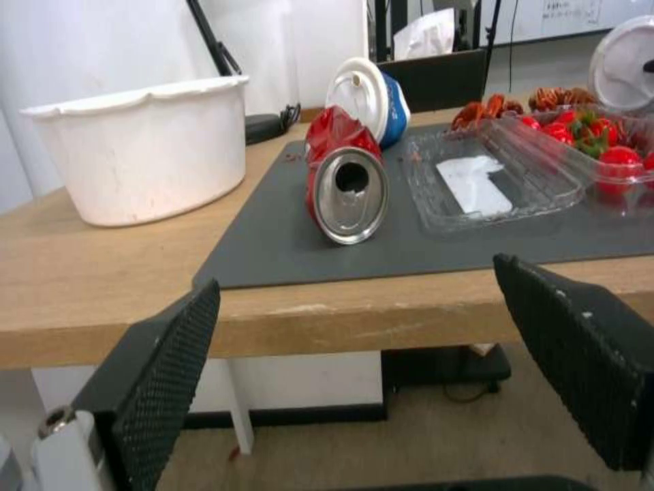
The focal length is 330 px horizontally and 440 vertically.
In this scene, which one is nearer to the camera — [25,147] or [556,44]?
[25,147]

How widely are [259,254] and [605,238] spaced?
0.235 metres

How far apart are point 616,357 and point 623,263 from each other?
0.163m

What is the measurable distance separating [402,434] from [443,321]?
0.945 m

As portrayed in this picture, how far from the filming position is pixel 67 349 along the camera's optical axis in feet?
0.743

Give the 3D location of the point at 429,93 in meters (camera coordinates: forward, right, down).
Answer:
(0.661, 0.210, -0.233)

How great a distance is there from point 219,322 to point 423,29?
661 mm

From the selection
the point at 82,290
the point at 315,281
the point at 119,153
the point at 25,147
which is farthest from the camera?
the point at 25,147

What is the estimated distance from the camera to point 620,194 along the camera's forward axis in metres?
0.223

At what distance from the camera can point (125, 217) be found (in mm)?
338

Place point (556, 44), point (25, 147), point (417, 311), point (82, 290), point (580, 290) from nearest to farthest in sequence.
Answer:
point (580, 290) → point (417, 311) → point (82, 290) → point (25, 147) → point (556, 44)

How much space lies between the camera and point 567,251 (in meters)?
0.203

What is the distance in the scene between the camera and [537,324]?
9.3cm

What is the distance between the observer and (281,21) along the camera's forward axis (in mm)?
735

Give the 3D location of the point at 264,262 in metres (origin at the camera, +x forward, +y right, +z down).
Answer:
(0.247, -0.045, 0.008)

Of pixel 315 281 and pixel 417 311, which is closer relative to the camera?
pixel 417 311

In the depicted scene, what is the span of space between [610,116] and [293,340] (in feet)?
1.200

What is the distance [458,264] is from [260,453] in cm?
99.4

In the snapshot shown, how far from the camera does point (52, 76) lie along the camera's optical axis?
0.788 m

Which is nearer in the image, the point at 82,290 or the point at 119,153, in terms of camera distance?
the point at 82,290

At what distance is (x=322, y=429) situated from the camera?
1.077m

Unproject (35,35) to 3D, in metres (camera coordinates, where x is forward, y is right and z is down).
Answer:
(0.761, -0.669, -0.371)

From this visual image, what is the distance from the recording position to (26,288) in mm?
272
